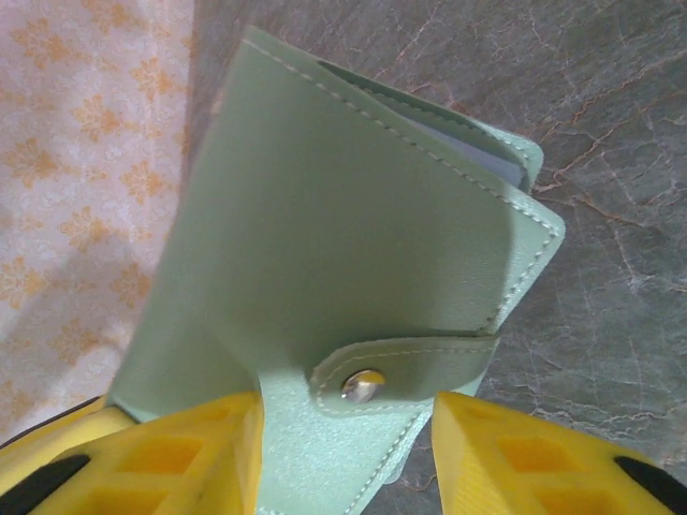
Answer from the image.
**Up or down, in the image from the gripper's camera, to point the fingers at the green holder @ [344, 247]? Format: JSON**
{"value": "up"}

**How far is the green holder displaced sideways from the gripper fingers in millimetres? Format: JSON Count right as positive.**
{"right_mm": -1}

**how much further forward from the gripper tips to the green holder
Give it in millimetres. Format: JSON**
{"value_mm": 11}

